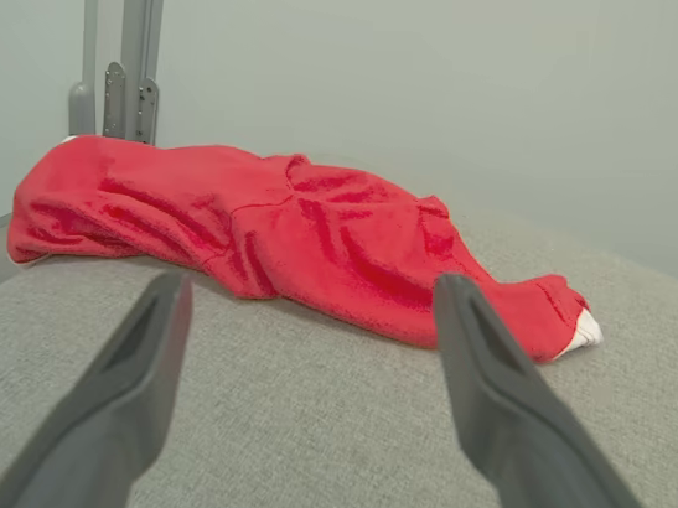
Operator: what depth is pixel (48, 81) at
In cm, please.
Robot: 77.9 cm
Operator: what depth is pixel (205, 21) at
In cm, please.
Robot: 89.7 cm
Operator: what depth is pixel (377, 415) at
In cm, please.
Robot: 28.1 cm
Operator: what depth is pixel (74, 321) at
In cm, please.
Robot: 29.6 cm
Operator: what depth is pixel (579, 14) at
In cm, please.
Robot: 72.4 cm
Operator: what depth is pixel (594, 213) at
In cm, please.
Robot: 80.9 cm
